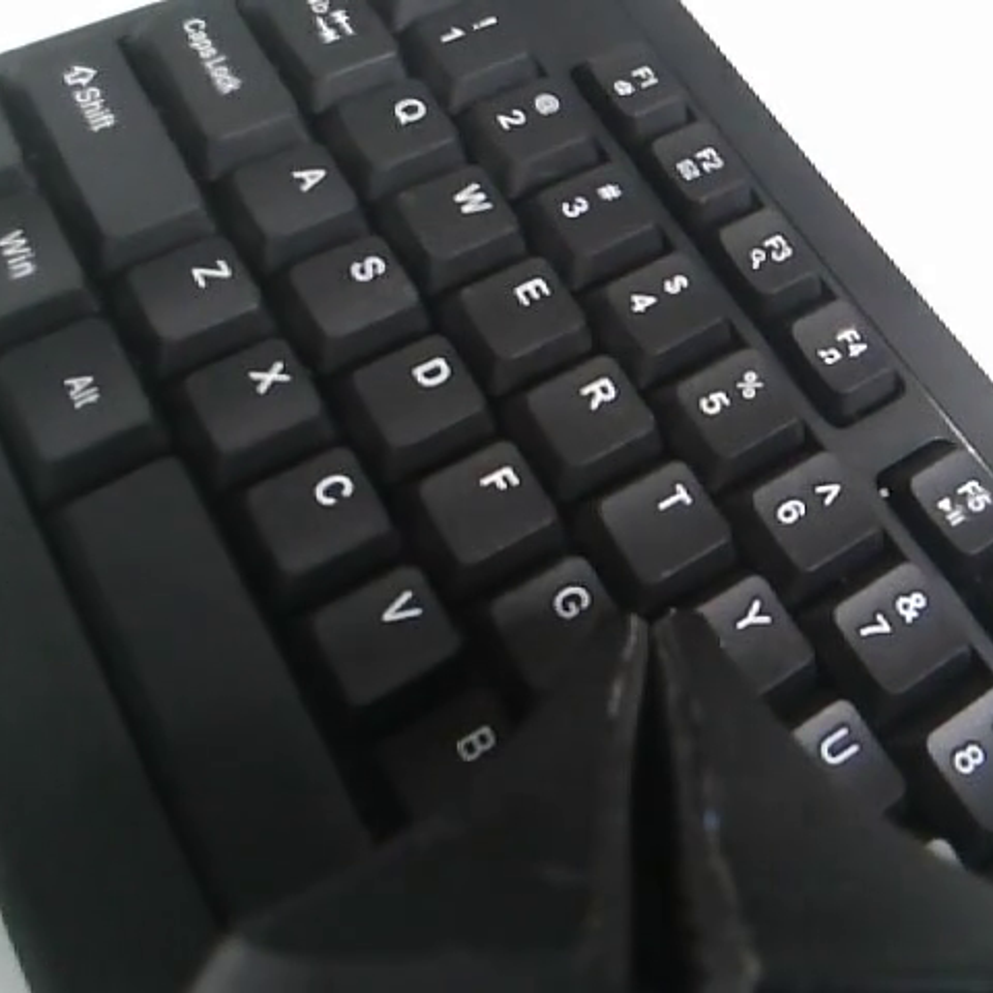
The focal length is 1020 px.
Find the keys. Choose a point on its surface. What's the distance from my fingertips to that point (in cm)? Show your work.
Where the fingertips would meet: at (649, 743), depth ~ 12.0 cm
Keys: at (429, 392), depth ~ 13.9 cm
Ahead = object depth - fingertip depth = 13.9 - 12.0 = 1.9 cm
Right of the fingertips ~ -3.0 cm
Down from the fingertips ~ -4.3 cm
Straight-line distance = sqrt(ahead**2 + right**2 + down**2) = sqrt(1.9**2 + (-3.0)**2 + (-4.3)**2) = 5.6 cm
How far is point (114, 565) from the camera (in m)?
0.13
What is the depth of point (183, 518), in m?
0.13
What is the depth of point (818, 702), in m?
0.13
